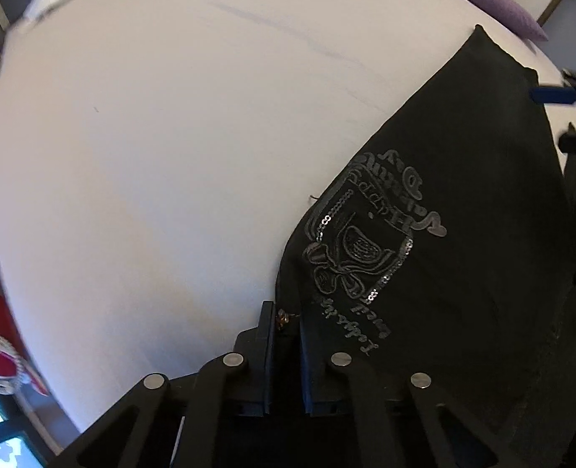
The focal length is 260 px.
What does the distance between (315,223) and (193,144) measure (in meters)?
0.10

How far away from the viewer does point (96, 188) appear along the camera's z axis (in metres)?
0.14

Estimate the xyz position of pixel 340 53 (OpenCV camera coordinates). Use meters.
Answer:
(0.048, -0.169, 0.198)

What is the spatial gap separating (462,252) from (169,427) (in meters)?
0.18

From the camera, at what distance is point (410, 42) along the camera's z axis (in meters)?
0.23

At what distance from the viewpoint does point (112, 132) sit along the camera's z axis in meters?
0.15

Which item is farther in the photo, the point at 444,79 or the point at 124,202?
the point at 444,79

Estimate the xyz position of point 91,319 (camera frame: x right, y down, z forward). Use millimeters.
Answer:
(-121, 50, 119)

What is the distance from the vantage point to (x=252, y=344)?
8.5cm

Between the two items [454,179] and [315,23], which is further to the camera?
[315,23]

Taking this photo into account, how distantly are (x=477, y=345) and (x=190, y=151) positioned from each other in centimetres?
23.3

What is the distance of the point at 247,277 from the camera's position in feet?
0.45

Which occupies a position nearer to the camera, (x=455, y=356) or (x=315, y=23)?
(x=455, y=356)

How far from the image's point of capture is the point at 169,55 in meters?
0.17

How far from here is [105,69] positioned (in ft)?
0.55

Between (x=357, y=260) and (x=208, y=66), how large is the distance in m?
0.19

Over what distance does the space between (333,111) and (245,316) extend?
0.15m

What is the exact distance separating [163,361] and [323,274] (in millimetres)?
99

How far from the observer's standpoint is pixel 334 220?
0.14 m

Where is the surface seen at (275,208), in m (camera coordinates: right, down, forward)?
(-0.007, -0.015, 0.149)

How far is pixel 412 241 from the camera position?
0.14 metres
